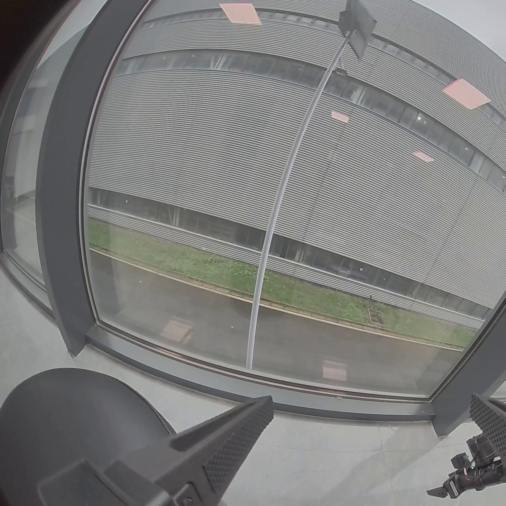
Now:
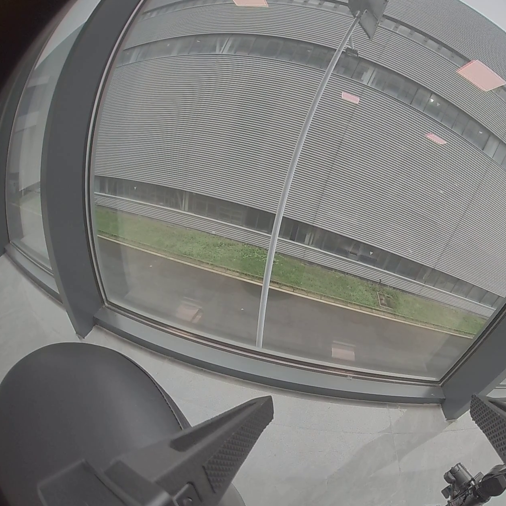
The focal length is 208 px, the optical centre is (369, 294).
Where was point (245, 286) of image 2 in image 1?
[235, 304]
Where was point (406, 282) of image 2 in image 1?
[396, 298]
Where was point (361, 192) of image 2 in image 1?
[350, 210]
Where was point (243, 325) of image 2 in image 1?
[233, 345]
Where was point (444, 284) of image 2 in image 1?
[434, 299]
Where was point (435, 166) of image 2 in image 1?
[422, 183]
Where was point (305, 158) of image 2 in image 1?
[295, 176]
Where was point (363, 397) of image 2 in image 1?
[356, 414]
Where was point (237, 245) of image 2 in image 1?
[227, 262]
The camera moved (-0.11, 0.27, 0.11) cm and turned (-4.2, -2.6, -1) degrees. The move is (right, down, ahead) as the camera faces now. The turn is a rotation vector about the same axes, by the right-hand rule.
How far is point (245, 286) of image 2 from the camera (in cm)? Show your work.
Same point in image 1: (235, 304)
Lens distortion: too large to triangulate
Depth ≈ 50.6 cm
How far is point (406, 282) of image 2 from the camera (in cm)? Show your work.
Same point in image 1: (396, 298)
Lens distortion: small
Without the rotation = (396, 298) rotated by (4.2, 2.6, 1) degrees = (406, 283)
Parallax in y = 283 - 282 = 1 px, too small to triangulate
Depth ≈ 55.8 cm
